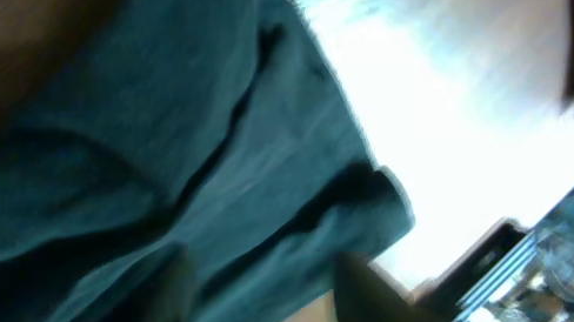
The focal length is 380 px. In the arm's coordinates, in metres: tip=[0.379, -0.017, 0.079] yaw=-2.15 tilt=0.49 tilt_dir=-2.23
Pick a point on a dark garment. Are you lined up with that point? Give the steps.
Dark garment: at (152, 214)
Spot straight below the gripper: (180, 144)
Gap right in the image: about -0.015 m
Gap up in the image: about -0.029 m
Image right, in the arm's axes = (cos(yaw), sin(yaw)) = (cos(-2.15), sin(-2.15)) = (-0.547, -0.837)
Image up, in the arm's axes = (-sin(yaw), cos(yaw)) = (0.837, -0.547)
Move = gap right * image right + gap up * image up = -0.015 * (-0.547, -0.837) + (-0.029) * (0.837, -0.547) = (-0.016, 0.028) m
New position = tip + move = (0.379, -0.017) + (-0.016, 0.028) = (0.363, 0.011) m
Distance to move = sqrt((-0.016)^2 + 0.028^2) = 0.032 m
Lined up (within 0.02 m)? 0.032 >= 0.02, so no
